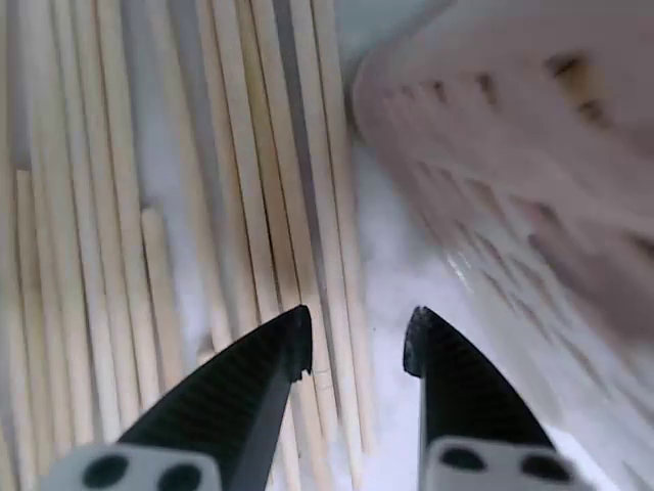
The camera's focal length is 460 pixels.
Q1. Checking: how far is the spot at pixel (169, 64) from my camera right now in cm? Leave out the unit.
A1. 14.2

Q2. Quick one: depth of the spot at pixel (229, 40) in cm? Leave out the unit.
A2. 13.9

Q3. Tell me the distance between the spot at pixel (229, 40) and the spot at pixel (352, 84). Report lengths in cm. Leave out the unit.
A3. 4.1

